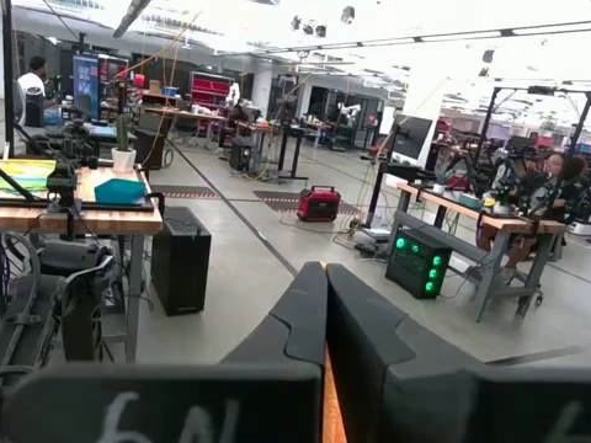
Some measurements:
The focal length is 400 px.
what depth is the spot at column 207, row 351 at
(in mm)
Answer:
2248
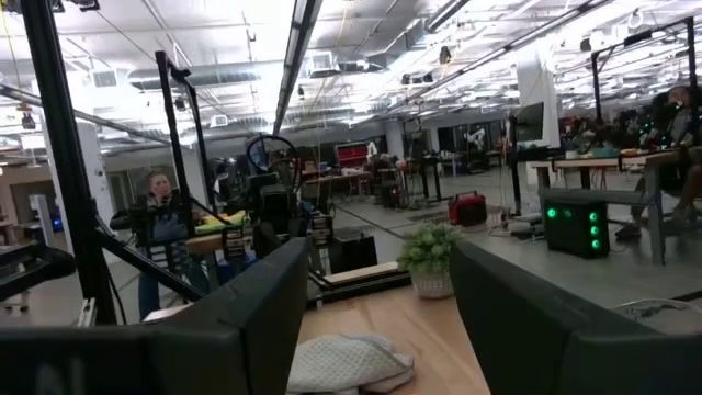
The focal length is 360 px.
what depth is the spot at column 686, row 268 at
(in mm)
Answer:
2578
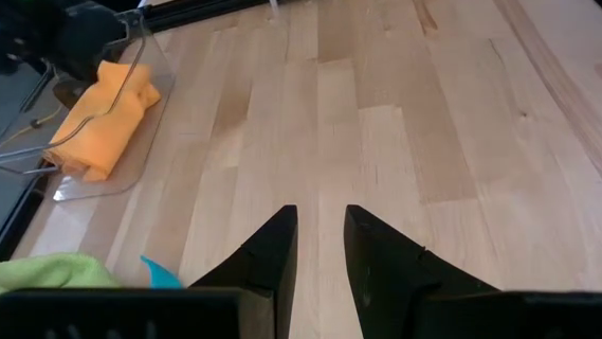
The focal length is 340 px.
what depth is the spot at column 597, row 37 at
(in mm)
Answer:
370
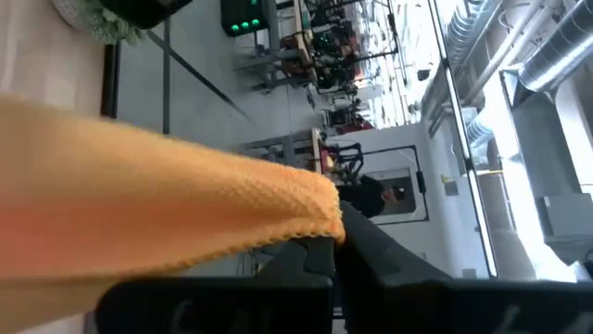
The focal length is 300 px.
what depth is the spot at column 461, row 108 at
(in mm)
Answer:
3715
